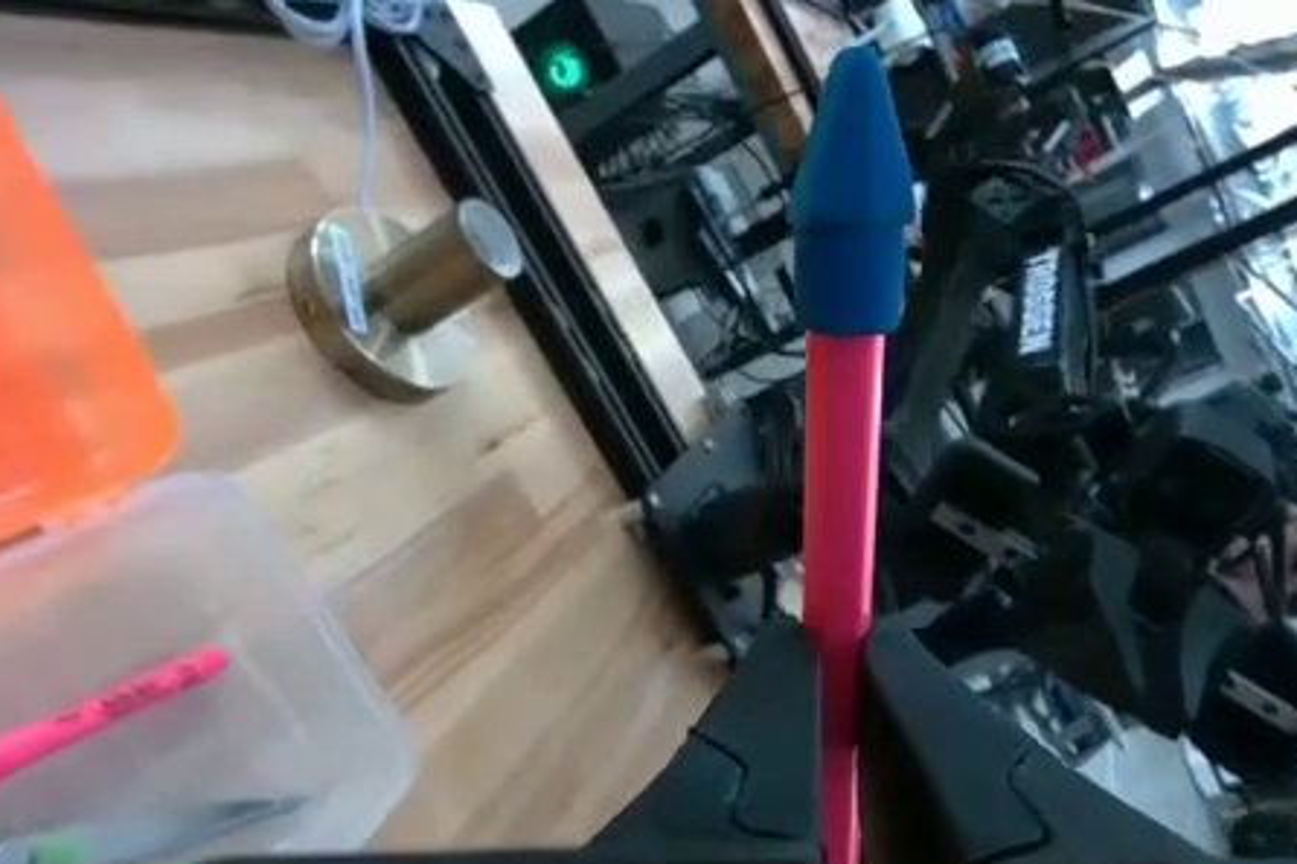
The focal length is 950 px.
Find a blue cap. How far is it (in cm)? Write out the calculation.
Location: (853, 193)
Opposite edges: (853, 48), (853, 336)
Span in the image = 336 - 48 = 288 px
Real span ~ 2.5 cm
Depth = focal length * real span / span in the image = 950 * 2.5 / 288 = 8.2 cm
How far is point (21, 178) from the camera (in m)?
0.287
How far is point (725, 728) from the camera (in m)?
0.077
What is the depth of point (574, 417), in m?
0.583
